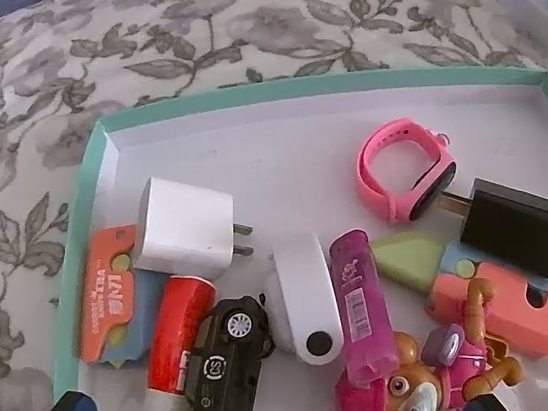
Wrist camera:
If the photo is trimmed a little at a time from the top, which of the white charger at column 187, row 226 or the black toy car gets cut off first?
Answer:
the white charger
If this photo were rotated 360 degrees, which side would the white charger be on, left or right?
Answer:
left
